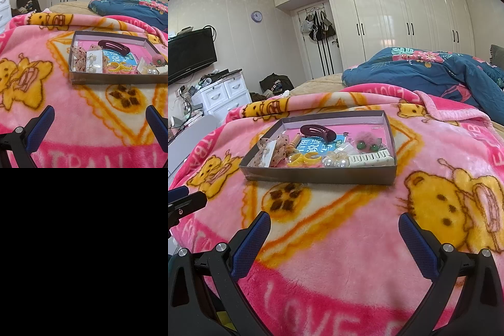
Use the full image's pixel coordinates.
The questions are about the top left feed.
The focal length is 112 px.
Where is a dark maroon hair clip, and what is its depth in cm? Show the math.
Location: (114, 46)
Endpoints: (98, 41), (129, 52)
Apparent size = √((129 - 98)² + (52 - 41)²) = 33 px
Physical size ≈ 11.0 cm
Depth = focal length · physical size / apparent size = 112 · 11.0 / 33 = 37.3 cm
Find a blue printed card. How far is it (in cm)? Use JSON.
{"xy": [120, 58], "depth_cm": 34.8}
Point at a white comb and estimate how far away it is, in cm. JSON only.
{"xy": [164, 70], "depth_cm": 28.8}
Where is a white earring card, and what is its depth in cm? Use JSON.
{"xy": [93, 60], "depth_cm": 26.8}
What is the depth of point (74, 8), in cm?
91.7
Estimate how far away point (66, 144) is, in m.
0.15
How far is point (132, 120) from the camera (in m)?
0.20
